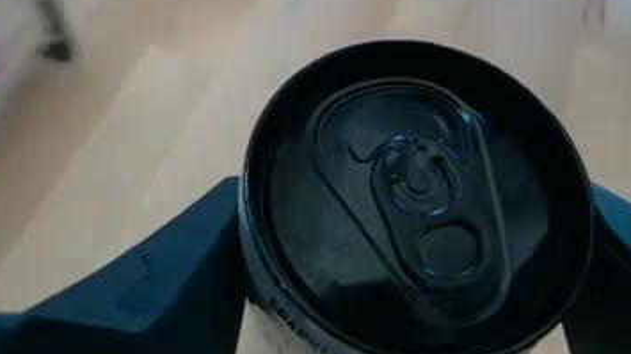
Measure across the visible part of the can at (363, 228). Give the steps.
Actual size ≈ 5.2 cm
Edges: (242, 245), (589, 197)
Size in the image = √((589 − 242)² + (245 − 197)²) = 350 px
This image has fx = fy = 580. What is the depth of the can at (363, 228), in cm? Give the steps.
Distance from the camera = focal length × actual size ÷ size in the image = 580 × 5.2 ÷ 350 = 8.6 cm
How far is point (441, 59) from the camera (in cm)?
9.8
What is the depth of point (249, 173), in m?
0.086
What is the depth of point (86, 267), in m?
0.313
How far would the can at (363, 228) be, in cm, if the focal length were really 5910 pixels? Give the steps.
Distance from the camera = focal length × actual size ÷ size in the image = 5910 × 5.2 ÷ 350 = 87.8 cm
